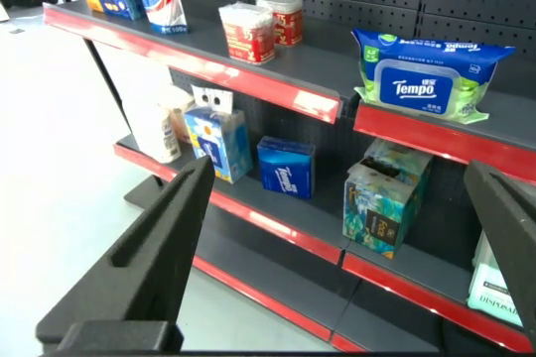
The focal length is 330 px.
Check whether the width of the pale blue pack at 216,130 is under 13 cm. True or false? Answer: false
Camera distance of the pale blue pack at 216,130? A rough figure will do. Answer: It's 86 cm away.
